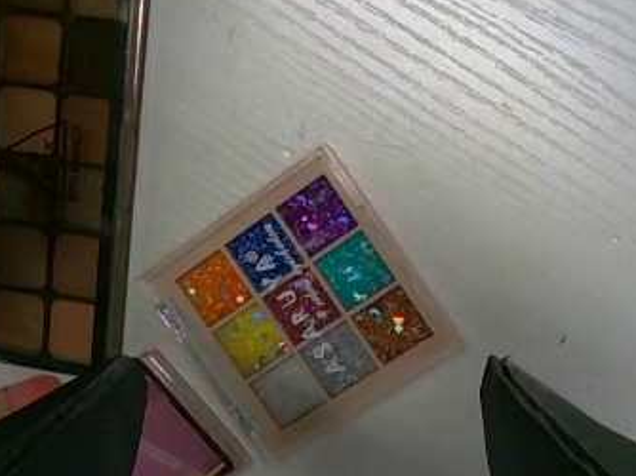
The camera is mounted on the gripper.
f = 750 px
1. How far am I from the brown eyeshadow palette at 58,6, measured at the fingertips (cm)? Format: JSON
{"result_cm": 14.3}
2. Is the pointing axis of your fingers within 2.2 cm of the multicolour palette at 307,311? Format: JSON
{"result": false}
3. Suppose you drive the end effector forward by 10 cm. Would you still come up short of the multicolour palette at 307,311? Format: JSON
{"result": false}
